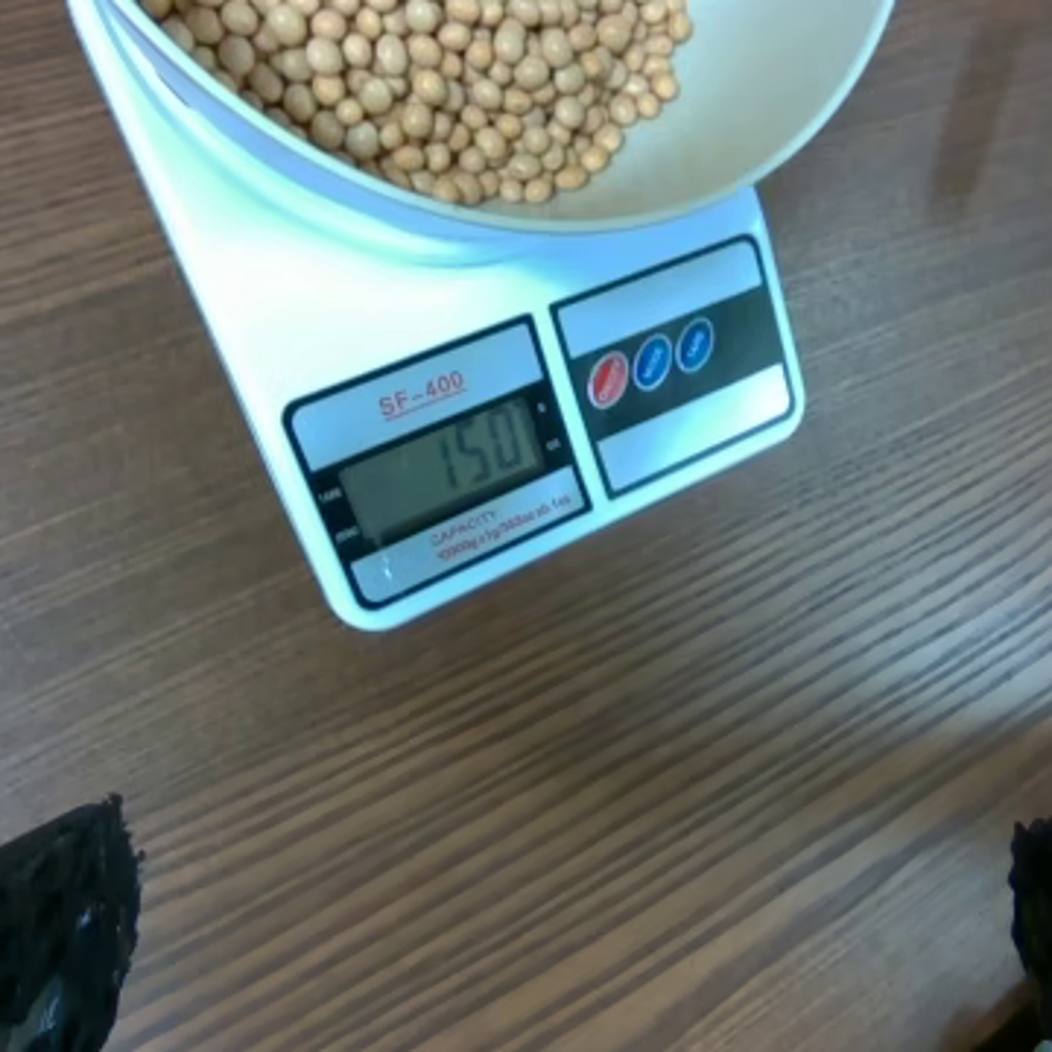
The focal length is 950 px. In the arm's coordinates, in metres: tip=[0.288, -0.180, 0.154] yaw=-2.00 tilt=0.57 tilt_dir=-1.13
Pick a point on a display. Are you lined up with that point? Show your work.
Display: at (425, 480)
Spot straight below the gripper: (349, 635)
Error right in the picture ≈ 0.015 m
Error up in the picture ≈ 0.041 m
Picture right, in the arm's axes = (cos(yaw), sin(yaw)) = (cos(-2.00), sin(-2.00)) = (-0.416, -0.909)
Picture up, in the arm's axes = (-sin(yaw), cos(yaw)) = (0.909, -0.416)
Move = error right × picture right + error up × picture up = 0.015 × (-0.416, -0.909) + 0.041 × (0.909, -0.416) = (0.031, -0.031) m
Goal = tip + move = (0.288, -0.180) + (0.031, -0.031) = (0.319, -0.211) m
Distance to move = √(0.031² + (-0.031)²) = 0.044 m
Lined up (within 0.02 m)? 0.044 ≥ 0.02, so no
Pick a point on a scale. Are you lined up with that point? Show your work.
Scale: at (501, 384)
Spot straight below the gripper: (349, 635)
Error right in the picture ≈ 0.035 m
Error up in the picture ≈ 0.066 m
Picture right, in the arm's axes = (cos(yaw), sin(yaw)) = (cos(-2.00), sin(-2.00)) = (-0.416, -0.909)
Picture up, in the arm's axes = (-sin(yaw), cos(yaw)) = (0.909, -0.416)
Move = error right × picture right + error up × picture up = 0.035 × (-0.416, -0.909) + 0.066 × (0.909, -0.416) = (0.045, -0.059) m
Goal = tip + move = (0.288, -0.180) + (0.045, -0.059) = (0.333, -0.239) m
Distance to move = √(0.045² + (-0.059)²) = 0.074 m
Lined up (within 0.02 m)? 0.074 ≥ 0.02, so no
